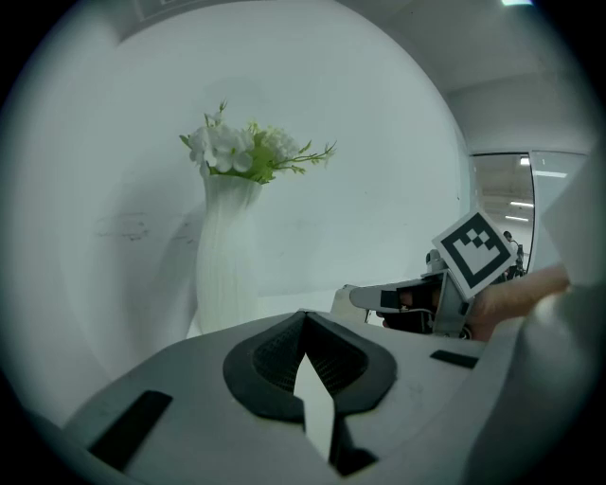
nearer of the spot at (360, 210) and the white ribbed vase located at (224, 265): The white ribbed vase located at (224, 265)
